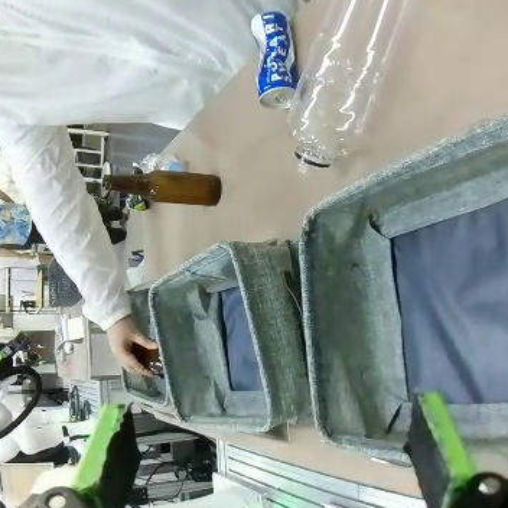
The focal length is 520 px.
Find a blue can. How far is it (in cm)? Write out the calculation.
Pixel: (276, 57)
Edges: (260, 61), (295, 58)
Apparent size = √((295 − 260)² + (61 − 58)²) = 35 px
Actual size ≈ 4.5 cm
Distance from the camera = focal length × actual size ÷ apparent size = 520 × 4.5 ÷ 35 = 66.9 cm
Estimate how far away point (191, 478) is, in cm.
247.5
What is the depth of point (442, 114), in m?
0.44
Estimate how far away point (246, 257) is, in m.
0.57
